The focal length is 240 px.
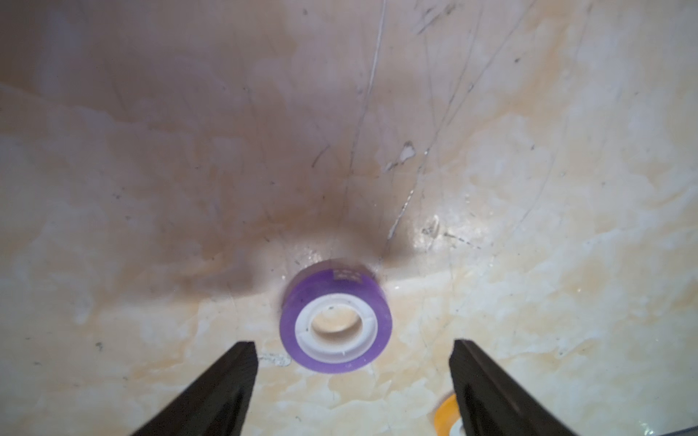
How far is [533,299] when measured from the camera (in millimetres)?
127

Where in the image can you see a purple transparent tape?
(335,317)

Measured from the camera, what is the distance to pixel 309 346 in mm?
119

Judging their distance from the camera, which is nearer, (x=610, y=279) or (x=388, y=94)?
(x=388, y=94)

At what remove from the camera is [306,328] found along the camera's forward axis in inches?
4.50

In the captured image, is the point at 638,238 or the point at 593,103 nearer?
the point at 593,103

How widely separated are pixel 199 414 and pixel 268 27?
0.105 meters

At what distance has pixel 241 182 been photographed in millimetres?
92

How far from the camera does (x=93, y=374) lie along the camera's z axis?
4.72 inches

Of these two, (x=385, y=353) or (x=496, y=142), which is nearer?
(x=496, y=142)

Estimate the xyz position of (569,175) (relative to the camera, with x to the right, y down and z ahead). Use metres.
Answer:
(0.092, -0.016, 0.102)

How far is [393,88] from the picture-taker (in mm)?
85

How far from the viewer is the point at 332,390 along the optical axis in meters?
0.140

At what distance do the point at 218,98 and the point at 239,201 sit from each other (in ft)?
0.112

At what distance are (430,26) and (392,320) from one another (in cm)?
10.9

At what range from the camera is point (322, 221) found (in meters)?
0.101

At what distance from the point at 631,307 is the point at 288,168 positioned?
0.639ft

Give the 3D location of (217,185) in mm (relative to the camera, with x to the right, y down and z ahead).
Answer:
(-50, -11, 92)
